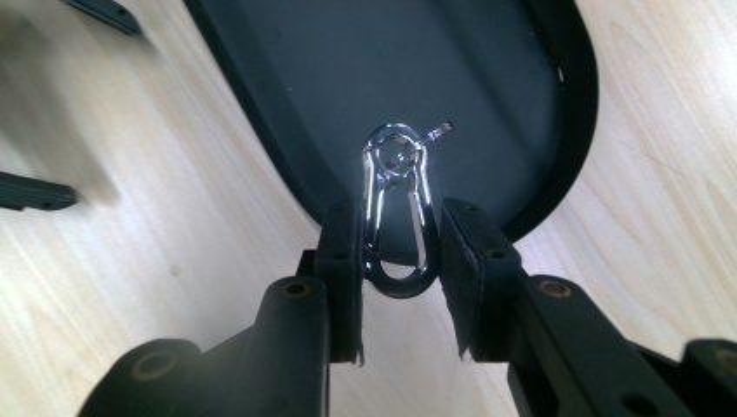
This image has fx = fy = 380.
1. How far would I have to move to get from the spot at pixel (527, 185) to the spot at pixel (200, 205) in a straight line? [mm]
approx. 176 mm
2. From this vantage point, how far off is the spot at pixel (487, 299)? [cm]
approx. 7.4 cm
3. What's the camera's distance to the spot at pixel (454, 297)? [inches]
approx. 3.5 in
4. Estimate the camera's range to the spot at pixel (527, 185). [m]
approx. 0.201 m
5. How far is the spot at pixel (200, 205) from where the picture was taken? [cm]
approx. 20.3 cm
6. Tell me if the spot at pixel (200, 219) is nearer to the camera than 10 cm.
no
